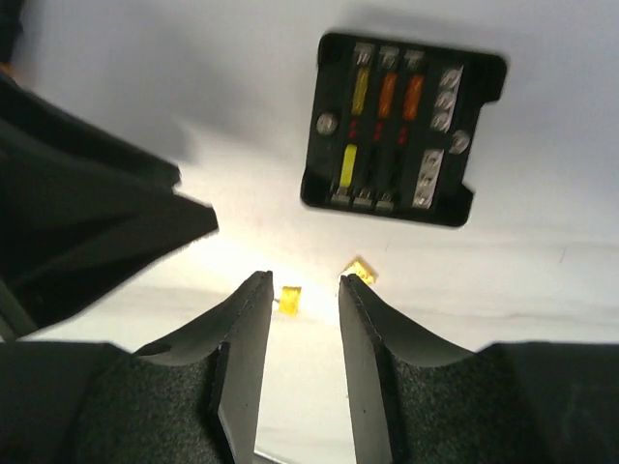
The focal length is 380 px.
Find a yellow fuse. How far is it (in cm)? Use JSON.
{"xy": [364, 72], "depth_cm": 17.9}
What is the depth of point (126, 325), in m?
0.268
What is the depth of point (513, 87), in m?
0.204
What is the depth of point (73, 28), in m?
0.207
